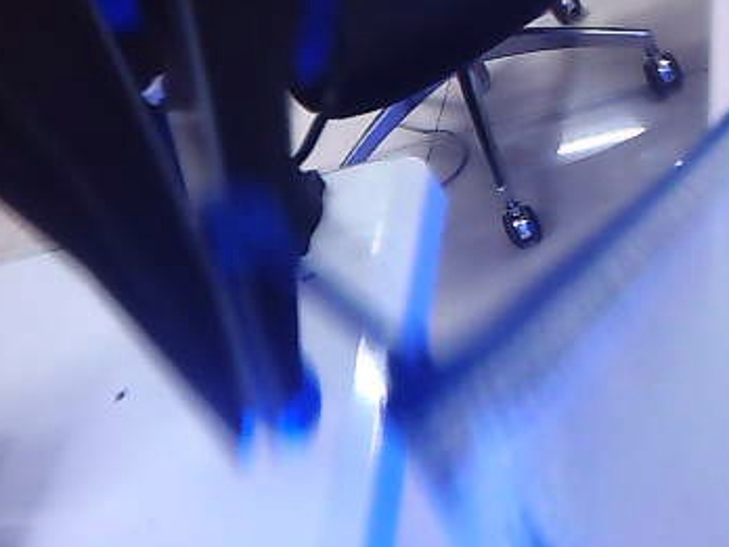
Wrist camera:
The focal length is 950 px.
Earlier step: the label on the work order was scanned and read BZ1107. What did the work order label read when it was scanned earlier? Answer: The work order label read BZ1107.
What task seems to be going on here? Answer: No clear task can be made out, as the view is blurry and shows mostly a white surface and the floor.
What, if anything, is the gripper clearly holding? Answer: Nothing clearly visible
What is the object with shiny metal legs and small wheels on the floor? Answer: An office chair
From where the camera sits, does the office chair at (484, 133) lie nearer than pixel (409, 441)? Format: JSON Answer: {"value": false}
